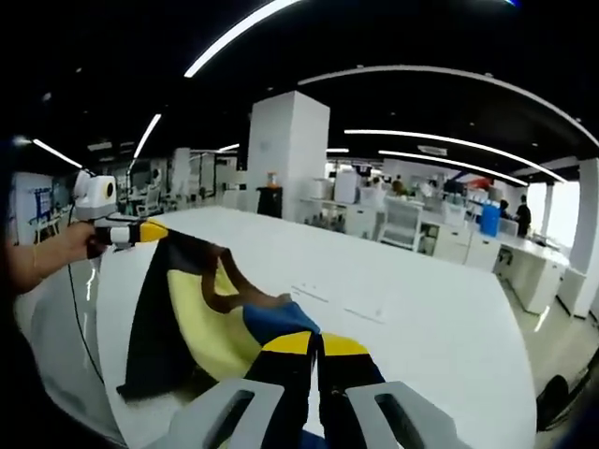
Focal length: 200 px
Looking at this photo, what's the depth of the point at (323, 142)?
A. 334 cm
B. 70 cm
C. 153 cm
A.

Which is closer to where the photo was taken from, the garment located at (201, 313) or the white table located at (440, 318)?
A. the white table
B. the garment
B.

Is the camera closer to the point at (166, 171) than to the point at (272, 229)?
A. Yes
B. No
B.

